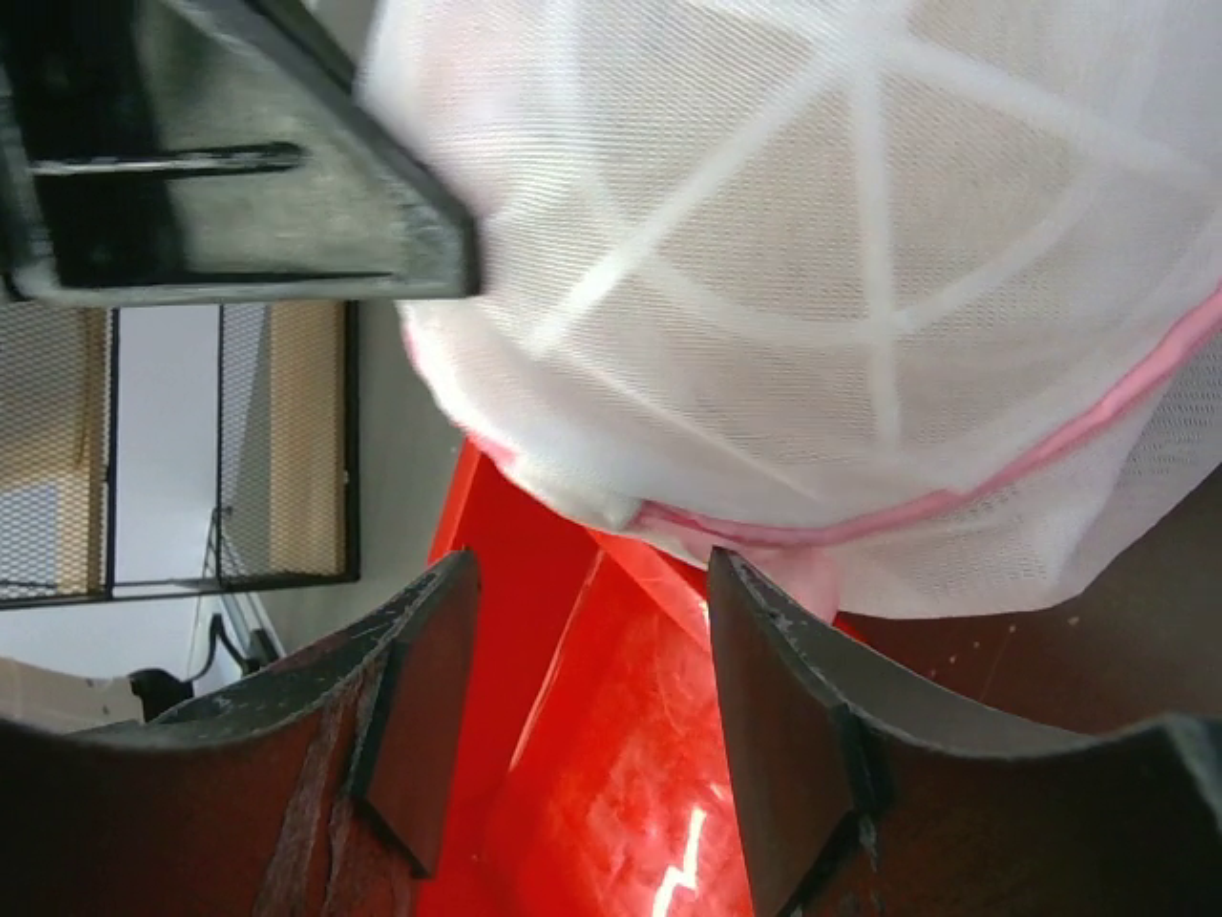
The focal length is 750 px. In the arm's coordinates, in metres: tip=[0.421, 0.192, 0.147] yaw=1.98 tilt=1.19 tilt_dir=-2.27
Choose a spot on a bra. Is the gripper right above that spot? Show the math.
Bra: pixel (764, 230)
Spot straight below the gripper: (898, 560)
Gap right in the image ≈ 0.045 m (measured parallel to the ground, though from here the point appears left of the landing spot)
Gap up in the image ≈ 0.054 m
Image right, in the arm's axes = (cos(yaw), sin(yaw)) = (cos(1.98), sin(1.98)) = (-0.398, 0.917)
Image up, in the arm's axes = (-sin(yaw), cos(yaw)) = (-0.917, -0.398)
Move = gap right × image right + gap up × image up = 0.045 × (-0.398, 0.917) + 0.054 × (-0.917, -0.398) = (-0.067, 0.020) m
Target = tip + move = (0.421, 0.192) + (-0.067, 0.020) = (0.354, 0.212) m
Distance to move = √((-0.067)² + 0.020²) = 0.070 m
Lined up (within 0.02 m)? 0.070 ≥ 0.02, so no
